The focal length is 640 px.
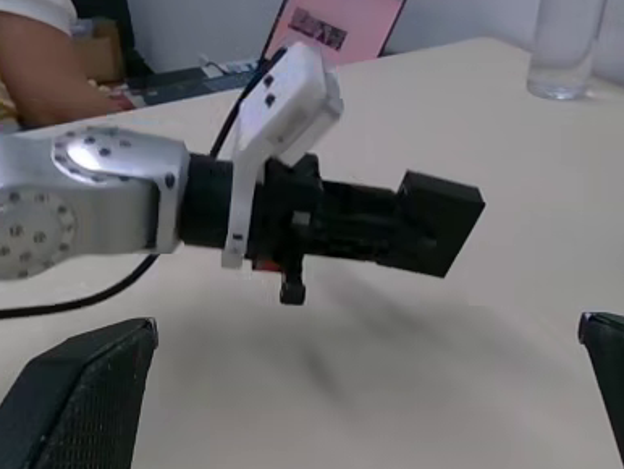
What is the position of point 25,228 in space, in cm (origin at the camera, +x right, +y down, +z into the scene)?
(-12.5, -0.2, 27.7)

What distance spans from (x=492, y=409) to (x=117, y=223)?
8.45 inches

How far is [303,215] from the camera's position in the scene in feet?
1.009

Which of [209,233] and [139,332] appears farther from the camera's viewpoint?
[209,233]

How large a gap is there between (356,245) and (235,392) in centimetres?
10.4

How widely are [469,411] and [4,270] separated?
9.50 inches

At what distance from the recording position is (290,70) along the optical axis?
0.939 feet

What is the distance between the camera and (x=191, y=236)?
324mm

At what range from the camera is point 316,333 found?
381 millimetres

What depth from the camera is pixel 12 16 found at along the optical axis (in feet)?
2.507

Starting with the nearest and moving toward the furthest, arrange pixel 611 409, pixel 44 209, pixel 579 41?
pixel 611 409, pixel 44 209, pixel 579 41

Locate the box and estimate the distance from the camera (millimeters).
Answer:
(435, 223), 331 millimeters

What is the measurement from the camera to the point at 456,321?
1.279 ft

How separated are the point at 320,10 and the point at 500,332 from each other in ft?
2.745

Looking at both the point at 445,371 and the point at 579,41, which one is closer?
the point at 445,371

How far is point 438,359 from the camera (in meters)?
0.364

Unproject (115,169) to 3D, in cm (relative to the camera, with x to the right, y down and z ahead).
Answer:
(-8.9, -2.9, 29.1)

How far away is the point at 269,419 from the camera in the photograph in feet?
1.082
